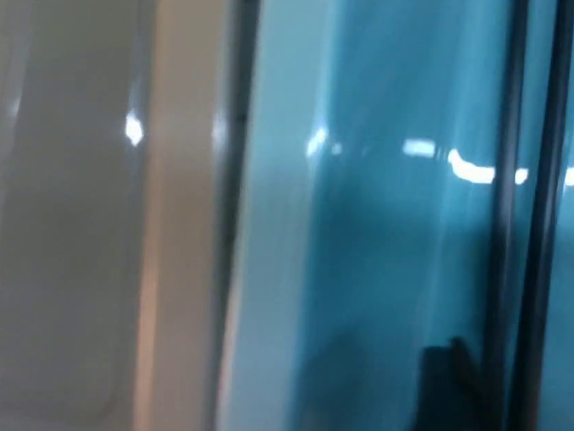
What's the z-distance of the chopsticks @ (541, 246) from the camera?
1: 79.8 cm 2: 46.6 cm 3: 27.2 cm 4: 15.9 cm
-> 4: 15.9 cm
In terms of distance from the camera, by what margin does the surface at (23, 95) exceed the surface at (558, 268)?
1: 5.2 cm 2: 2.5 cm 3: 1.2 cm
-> 1: 5.2 cm
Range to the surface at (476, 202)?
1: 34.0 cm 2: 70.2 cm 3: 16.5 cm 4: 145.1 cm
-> 3: 16.5 cm
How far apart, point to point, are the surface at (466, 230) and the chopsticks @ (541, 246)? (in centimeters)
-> 2.0 cm
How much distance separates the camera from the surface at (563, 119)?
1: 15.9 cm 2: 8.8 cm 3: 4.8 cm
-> 1: 15.9 cm
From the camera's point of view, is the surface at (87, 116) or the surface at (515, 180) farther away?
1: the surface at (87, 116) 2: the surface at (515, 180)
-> 1: the surface at (87, 116)
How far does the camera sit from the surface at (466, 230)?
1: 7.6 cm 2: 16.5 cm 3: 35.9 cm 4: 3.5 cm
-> 2: 16.5 cm
